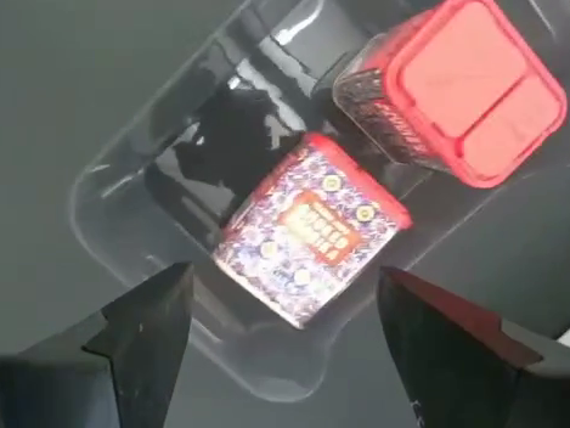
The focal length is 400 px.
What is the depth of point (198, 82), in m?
0.219
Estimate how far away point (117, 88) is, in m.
0.218
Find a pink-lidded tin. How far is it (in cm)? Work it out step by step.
Position in the image: (319, 219)
Edges: (252, 293), (365, 172)
Span in pixels = √((365 - 252)² + (293 - 172)²) = 166 px
Actual span ≈ 8.0 cm
Distance = focal length · actual span / span in pixels = 400 · 8.0 / 166 = 19.3 cm
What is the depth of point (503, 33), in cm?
13.8
